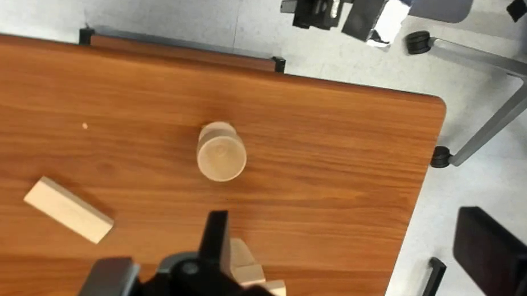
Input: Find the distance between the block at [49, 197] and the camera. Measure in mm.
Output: 440mm.
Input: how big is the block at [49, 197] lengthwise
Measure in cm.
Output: 8.8cm.
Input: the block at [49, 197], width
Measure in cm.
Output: 3.4cm.
